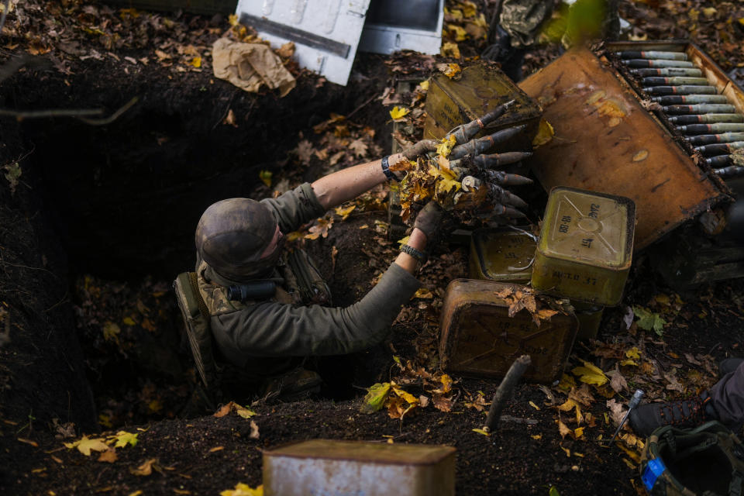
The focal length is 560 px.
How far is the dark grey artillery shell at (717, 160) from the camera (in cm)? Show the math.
Edges: (707, 163), (731, 158)
True size ≈ 20.7 cm
Size in pixels = sqrt((731 - 707)^2 + (163 - 158)^2) = 25 px
Distance from the camera = focal length * true size / size in pixels = 560 * 20.7 / 25 = 463.7 cm
